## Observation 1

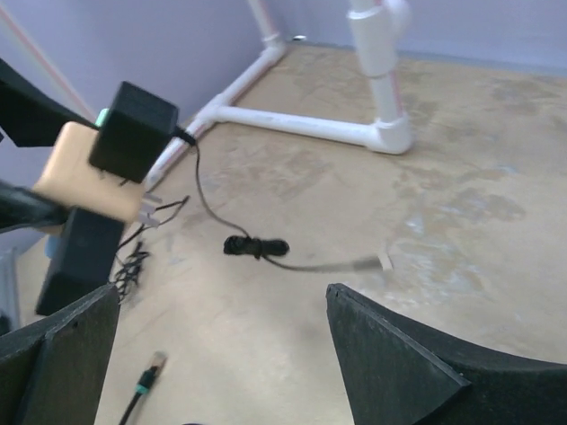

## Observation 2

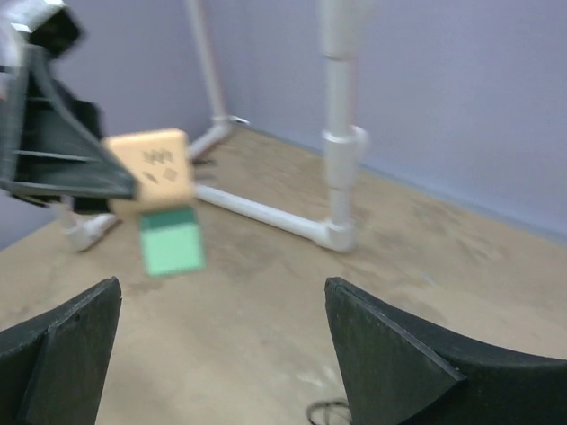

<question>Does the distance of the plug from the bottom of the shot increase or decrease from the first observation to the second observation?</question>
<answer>Decrease.</answer>
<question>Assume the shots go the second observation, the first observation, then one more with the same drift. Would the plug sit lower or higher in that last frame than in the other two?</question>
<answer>Higher.</answer>
